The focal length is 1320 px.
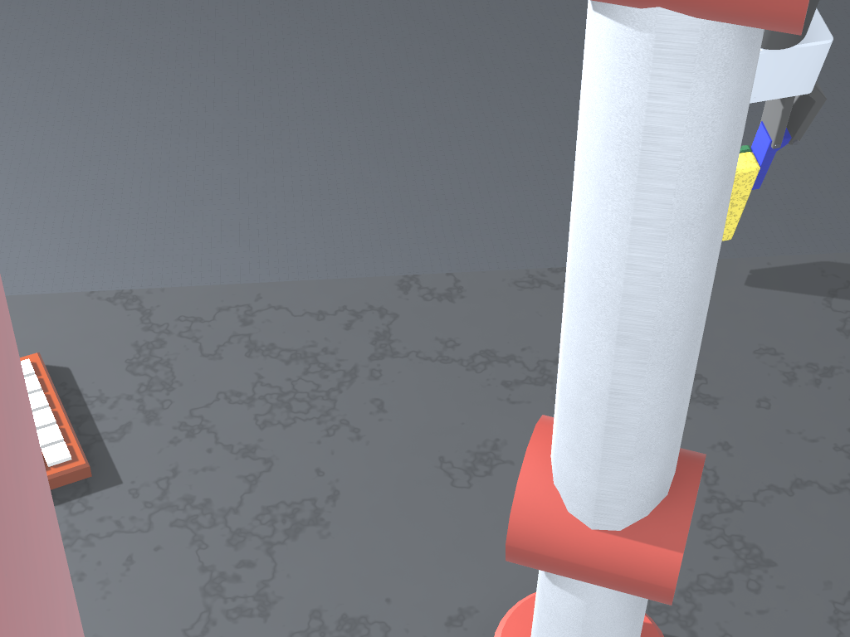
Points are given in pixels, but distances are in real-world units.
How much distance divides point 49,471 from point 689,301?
1.707ft

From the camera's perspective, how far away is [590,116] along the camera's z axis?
0.479m

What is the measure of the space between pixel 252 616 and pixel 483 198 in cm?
178.9

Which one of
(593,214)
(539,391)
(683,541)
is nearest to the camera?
(593,214)

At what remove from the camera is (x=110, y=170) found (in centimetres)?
259.0

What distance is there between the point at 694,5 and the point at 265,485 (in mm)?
566

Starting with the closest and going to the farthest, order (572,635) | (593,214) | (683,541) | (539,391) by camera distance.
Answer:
(593,214)
(683,541)
(572,635)
(539,391)

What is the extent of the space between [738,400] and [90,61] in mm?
2255

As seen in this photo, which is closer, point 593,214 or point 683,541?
point 593,214

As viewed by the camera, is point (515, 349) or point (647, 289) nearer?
point (647, 289)

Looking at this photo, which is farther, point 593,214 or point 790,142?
point 790,142

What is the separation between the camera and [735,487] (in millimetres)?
913

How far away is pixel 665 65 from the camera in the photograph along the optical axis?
44.0cm

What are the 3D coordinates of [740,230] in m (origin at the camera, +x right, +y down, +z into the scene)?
(0.592, -0.166, 2.485)

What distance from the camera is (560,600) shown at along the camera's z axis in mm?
697

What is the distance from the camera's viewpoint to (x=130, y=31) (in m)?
3.026

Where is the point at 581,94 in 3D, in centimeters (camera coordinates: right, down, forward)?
(5.8, -8.3, 48.9)

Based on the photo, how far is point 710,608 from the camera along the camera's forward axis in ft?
2.731

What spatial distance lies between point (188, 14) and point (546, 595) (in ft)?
8.578

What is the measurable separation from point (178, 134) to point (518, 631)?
2.078 meters

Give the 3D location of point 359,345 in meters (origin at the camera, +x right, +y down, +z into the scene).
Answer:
(-0.050, 0.021, 1.018)

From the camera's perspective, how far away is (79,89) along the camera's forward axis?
282.5 centimetres

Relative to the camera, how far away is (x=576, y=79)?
2907 millimetres
